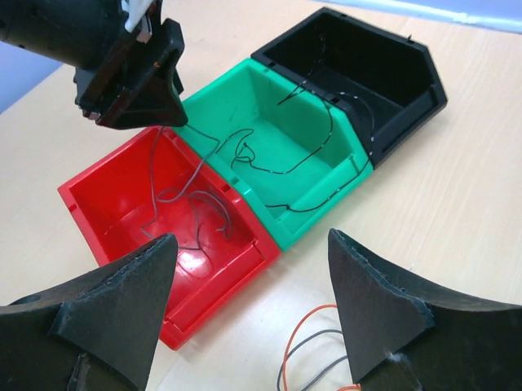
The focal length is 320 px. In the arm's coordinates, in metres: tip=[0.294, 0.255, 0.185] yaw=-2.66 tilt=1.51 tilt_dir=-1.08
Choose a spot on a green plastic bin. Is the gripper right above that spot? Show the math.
Green plastic bin: at (269, 122)
Spot straight below the gripper: (290, 327)
Error right in the image ≈ -0.009 m
Error up in the image ≈ 0.236 m
Image right, in the arm's axes = (cos(yaw), sin(yaw)) = (cos(-2.66), sin(-2.66)) = (-0.886, -0.463)
Image up, in the arm's axes = (-sin(yaw), cos(yaw)) = (0.463, -0.886)
Move = error right × image right + error up × image up = -0.009 × (-0.886, -0.463) + 0.236 × (0.463, -0.886) = (0.117, -0.205) m
Target = tip + move = (0.294, 0.255) + (0.117, -0.205) = (0.411, 0.050) m
Distance to move = √(0.117² + (-0.205)²) = 0.236 m
Lined up (within 0.02 m)? 0.236 ≥ 0.02, so no
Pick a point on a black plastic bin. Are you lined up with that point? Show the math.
Black plastic bin: at (376, 73)
Spot straight below the gripper: (290, 327)
Error right in the image ≈ 0.125 m
Error up in the image ≈ 0.269 m
Image right, in the arm's axes = (cos(yaw), sin(yaw)) = (cos(-2.66), sin(-2.66)) = (-0.886, -0.463)
Image up, in the arm's axes = (-sin(yaw), cos(yaw)) = (0.463, -0.886)
Move = error right × image right + error up × image up = 0.125 × (-0.886, -0.463) + 0.269 × (0.463, -0.886) = (0.014, -0.296) m
Target = tip + move = (0.294, 0.255) + (0.014, -0.296) = (0.308, -0.041) m
Distance to move = √(0.014² + (-0.296)²) = 0.296 m
Lined up (within 0.02 m)? 0.296 ≥ 0.02, so no
